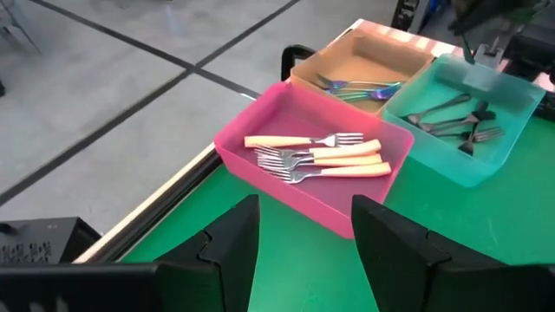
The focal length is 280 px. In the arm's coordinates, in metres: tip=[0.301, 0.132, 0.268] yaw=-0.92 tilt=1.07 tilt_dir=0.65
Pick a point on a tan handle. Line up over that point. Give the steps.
Tan handle: pixel (380, 169)
Where the gripper would land: below the image
Error right in the image ≈ 0.148 m
Error up in the image ≈ 0.223 m
Image right, in the arm's axes = (cos(yaw), sin(yaw)) = (cos(-0.92), sin(-0.92)) = (0.606, -0.796)
Image up, in the arm's axes = (-sin(yaw), cos(yaw)) = (0.796, 0.606)
Move = error right × image right + error up × image up = 0.148 × (0.606, -0.796) + 0.223 × (0.796, 0.606) = (0.267, 0.017) m
Target = tip + move = (0.301, 0.132) + (0.267, 0.017) = (0.568, 0.149) m
Distance to move = √(0.267² + 0.017²) = 0.268 m
Lined up before moving (within 0.02 m)? 0.268 ≥ 0.02, so no
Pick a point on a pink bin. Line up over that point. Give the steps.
Pink bin: pixel (291, 111)
Where the gripper would land: below the image
Error right in the image ≈ 0.011 m
Error up in the image ≈ 0.370 m
Image right, in the arm's axes = (cos(yaw), sin(yaw)) = (cos(-0.92), sin(-0.92)) = (0.606, -0.796)
Image up, in the arm's axes = (-sin(yaw), cos(yaw)) = (0.796, 0.606)
Move = error right × image right + error up × image up = 0.011 × (0.606, -0.796) + 0.370 × (0.796, 0.606) = (0.301, 0.215) m
Target = tip + move = (0.301, 0.132) + (0.301, 0.215) = (0.602, 0.347) m
Distance to move = √(0.301² + 0.215²) = 0.370 m
Lined up before moving (within 0.02 m)? 0.370 ≥ 0.02, so no
